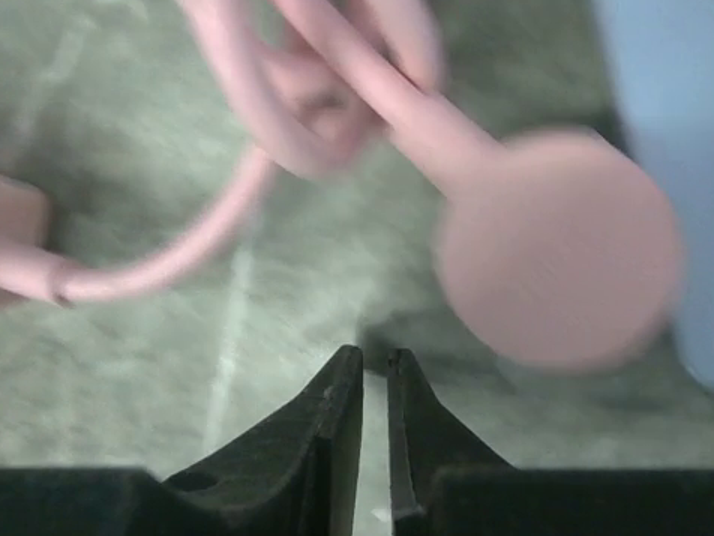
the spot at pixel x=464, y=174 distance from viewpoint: 3.9in
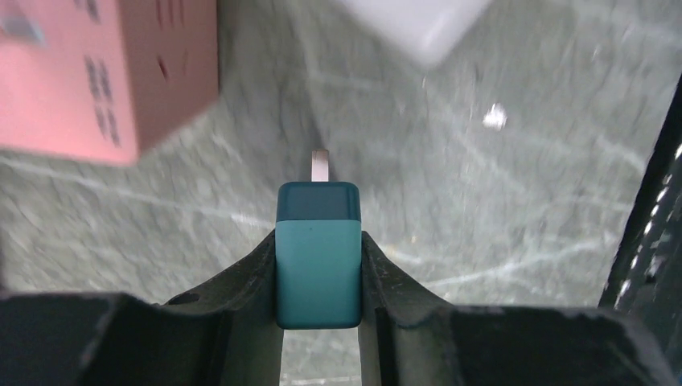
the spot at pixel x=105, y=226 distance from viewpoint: 6.8in
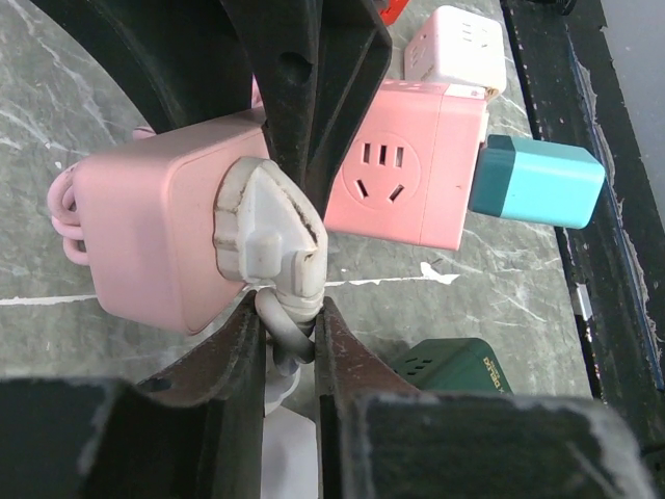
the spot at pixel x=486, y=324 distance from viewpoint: 13.1in
